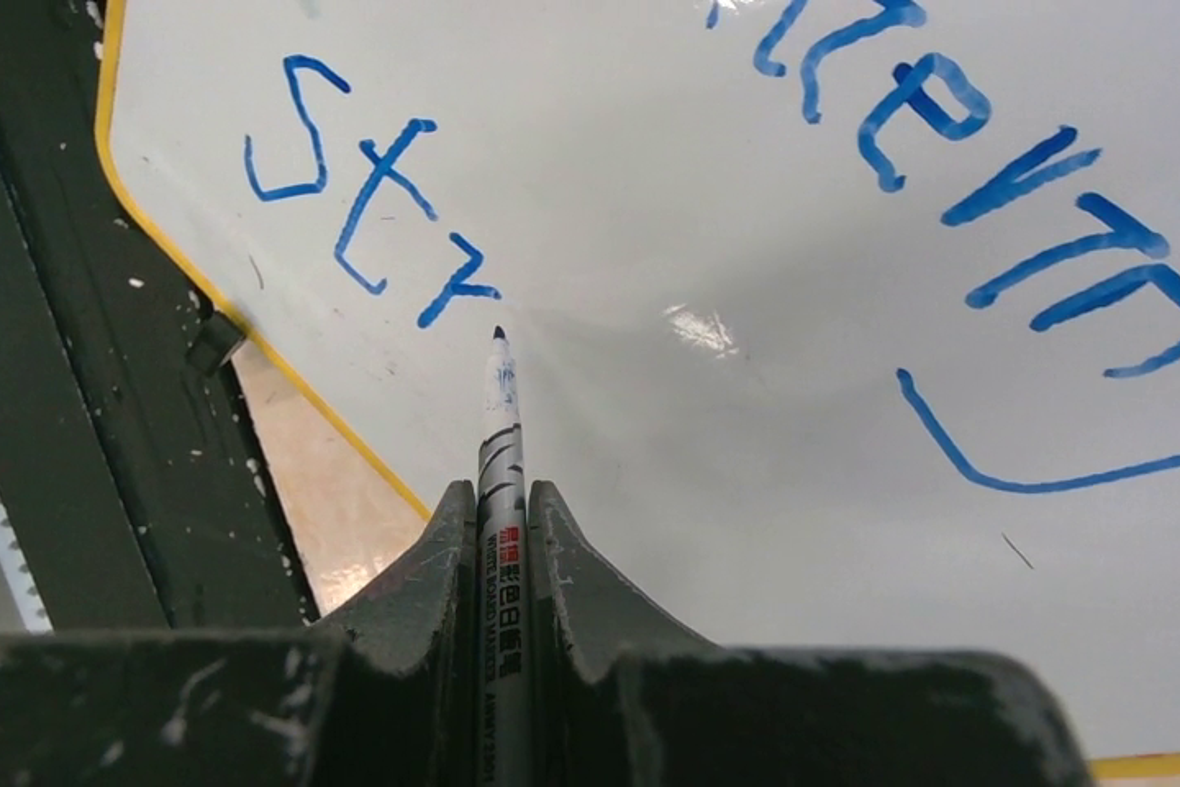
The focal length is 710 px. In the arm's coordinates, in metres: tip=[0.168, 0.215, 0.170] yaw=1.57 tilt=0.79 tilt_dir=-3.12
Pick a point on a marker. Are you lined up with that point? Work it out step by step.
Marker: at (502, 548)
Where the gripper would land, going straight down: (519, 442)
Error right in the image ≈ 0.001 m
Error up in the image ≈ 0.002 m
Image right, in the arm's axes = (cos(yaw), sin(yaw)) = (cos(1.57), sin(1.57)) = (0.001, 1.000)
Image up, in the arm's axes = (-sin(yaw), cos(yaw)) = (-1.000, 0.001)
Move = error right * image right + error up * image up = 0.001 * (0.001, 1.000) + 0.002 * (-1.000, 0.001) = (-0.002, 0.001) m
New position = tip + move = (0.168, 0.215) + (-0.002, 0.001) = (0.166, 0.216) m
Distance to move = sqrt((-0.002)^2 + 0.001^2) = 0.002 m
Lined up (within 0.02 m)? 0.002 < 0.02, so yes
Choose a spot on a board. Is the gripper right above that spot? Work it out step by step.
Board: at (826, 225)
Where the gripper would land, going straight down: (519, 442)
Error right in the image ≈ 0.065 m
Error up in the image ≈ 0.057 m
Image right, in the arm's axes = (cos(yaw), sin(yaw)) = (cos(1.57), sin(1.57)) = (0.001, 1.000)
Image up, in the arm's axes = (-sin(yaw), cos(yaw)) = (-1.000, 0.001)
Move = error right * image right + error up * image up = 0.065 * (0.001, 1.000) + 0.057 * (-1.000, 0.001) = (-0.057, 0.065) m
New position = tip + move = (0.168, 0.215) + (-0.057, 0.065) = (0.111, 0.280) m
Distance to move = sqrt((-0.057)^2 + 0.065^2) = 0.086 m
Lined up (within 0.02 m)? 0.086 >= 0.02, so no
